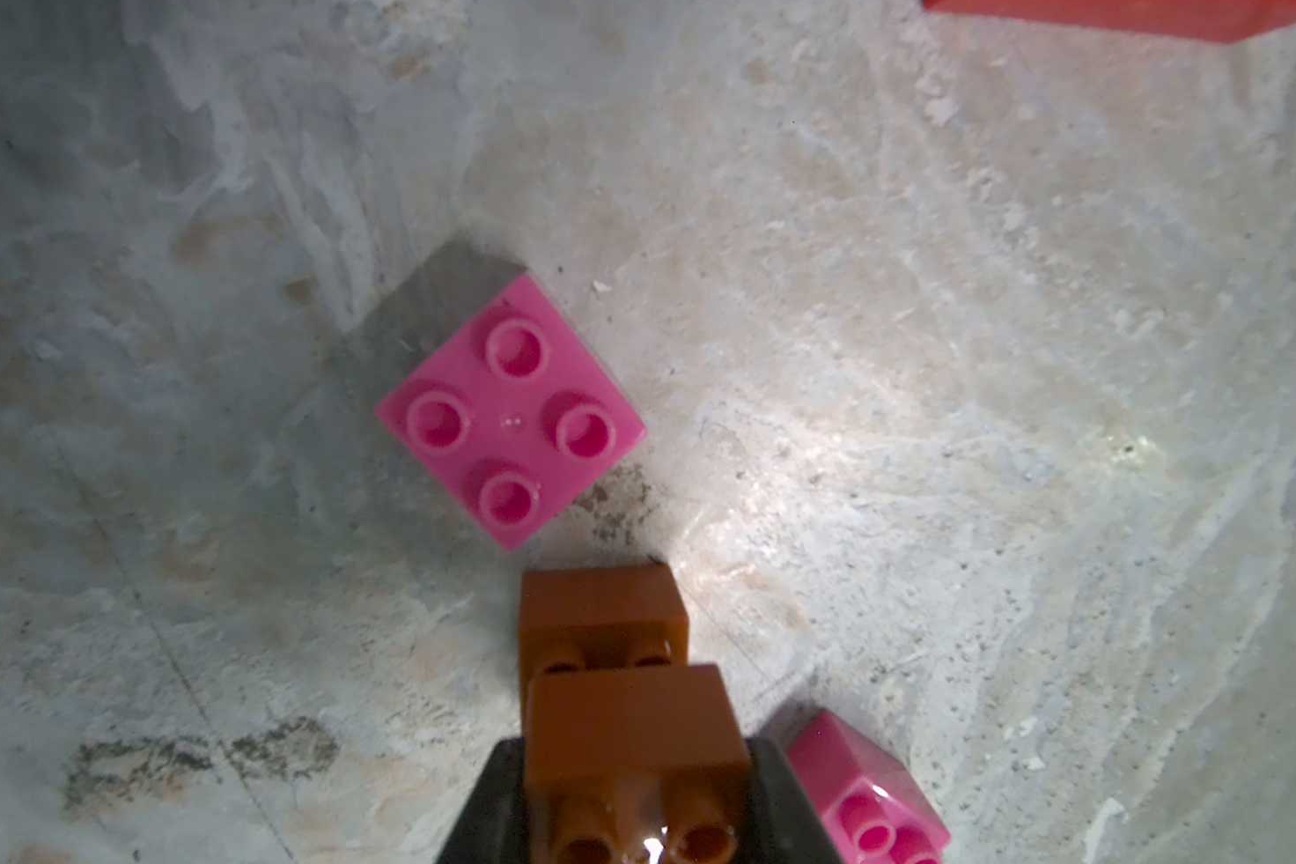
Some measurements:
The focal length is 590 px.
### what's the camera-frame offset from the orange lego brick at [638, 763] to the pink square brick at [510, 414] (left/right, up/down, forward/back)? (Unit: cm) Positive means right and down and forward.
-2.0, -4.4, 1.7

### Do you think the pink square brick at [510, 414] is narrow enough for the gripper fingers if they open to 5 centimeters? Answer yes or no.
yes

